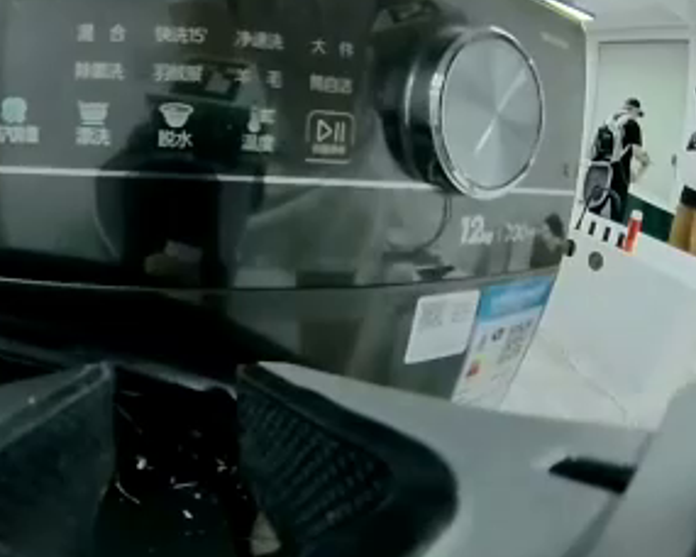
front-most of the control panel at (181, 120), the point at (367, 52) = the control panel at (181, 120)
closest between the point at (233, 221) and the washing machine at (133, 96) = the washing machine at (133, 96)
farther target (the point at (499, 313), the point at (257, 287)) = the point at (499, 313)
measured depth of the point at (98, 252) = 4.5 inches
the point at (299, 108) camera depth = 4.9 inches
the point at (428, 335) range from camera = 7.6 inches
